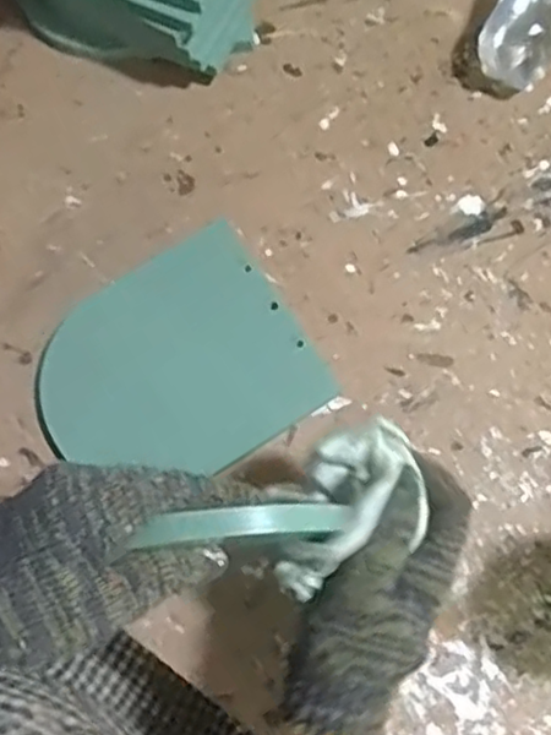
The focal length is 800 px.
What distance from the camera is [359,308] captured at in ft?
1.81

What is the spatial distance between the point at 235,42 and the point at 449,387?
11.52 inches

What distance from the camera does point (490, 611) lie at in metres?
0.49

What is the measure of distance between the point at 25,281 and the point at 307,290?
19.5 cm

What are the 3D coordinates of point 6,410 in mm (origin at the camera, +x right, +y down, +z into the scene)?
(-179, 29, 542)

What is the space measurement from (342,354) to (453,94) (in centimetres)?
21.3

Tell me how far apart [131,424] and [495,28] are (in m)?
0.37

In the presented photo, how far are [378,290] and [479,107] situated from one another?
0.16 metres

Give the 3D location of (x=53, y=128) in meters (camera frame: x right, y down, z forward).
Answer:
(-0.161, -0.173, 0.600)

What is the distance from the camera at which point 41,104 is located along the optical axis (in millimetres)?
608

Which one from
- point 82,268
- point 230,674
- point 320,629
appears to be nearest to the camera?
point 320,629

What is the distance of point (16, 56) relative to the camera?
615mm

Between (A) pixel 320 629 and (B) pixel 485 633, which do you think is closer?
(A) pixel 320 629

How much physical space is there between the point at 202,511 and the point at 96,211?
0.30 metres

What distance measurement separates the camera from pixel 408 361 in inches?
21.35

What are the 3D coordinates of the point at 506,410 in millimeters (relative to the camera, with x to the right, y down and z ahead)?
(154, 29, 532)

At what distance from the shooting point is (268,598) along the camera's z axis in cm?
50.1

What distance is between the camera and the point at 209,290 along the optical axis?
542 millimetres

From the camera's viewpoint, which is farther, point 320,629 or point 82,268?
point 82,268

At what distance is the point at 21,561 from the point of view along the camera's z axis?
1.099 feet

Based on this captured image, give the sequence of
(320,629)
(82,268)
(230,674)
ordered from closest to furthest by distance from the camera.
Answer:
(320,629)
(230,674)
(82,268)

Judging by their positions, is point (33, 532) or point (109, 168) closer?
point (33, 532)

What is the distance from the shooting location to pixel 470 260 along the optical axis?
56.3 cm
